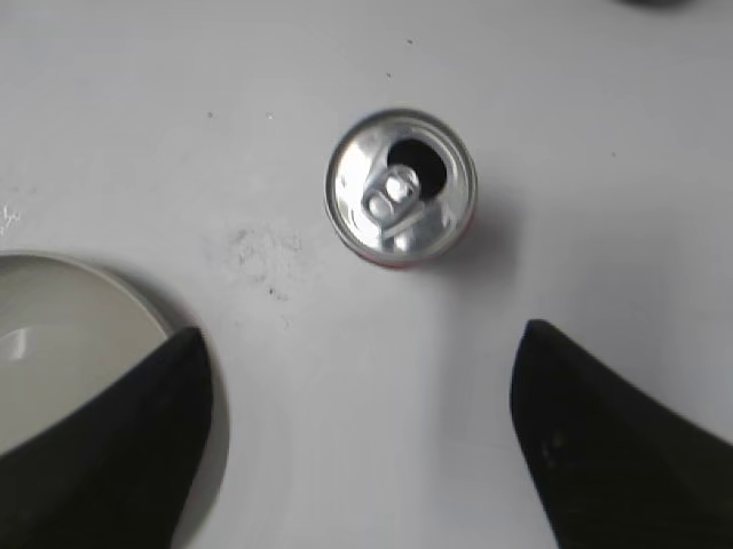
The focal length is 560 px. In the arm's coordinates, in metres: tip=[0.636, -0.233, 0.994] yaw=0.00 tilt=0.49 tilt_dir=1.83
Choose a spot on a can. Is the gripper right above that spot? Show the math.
Can: pixel (401, 180)
Going straight down, the gripper lands at: (404, 311)
Offset right in the image ≈ 0.005 m
Offset up in the image ≈ 0.054 m
Image right, in the arm's axes = (cos(yaw), sin(yaw)) = (cos(0.00), sin(0.00)) = (1.000, 0.000)
Image up, in the arm's axes = (-sin(yaw), cos(yaw)) = (0.000, 1.000)
Move = offset right · image right + offset up · image up = 0.005 · (1.000, 0.000) + 0.054 · (0.000, 1.000) = (0.005, 0.054) m
Goal = tip + move = (0.636, -0.233) + (0.005, 0.054) = (0.641, -0.179) m
Length of the move = √(0.005² + 0.054²) = 0.054 m
Lined up (within 0.02 m)? 0.054 ≥ 0.02, so no
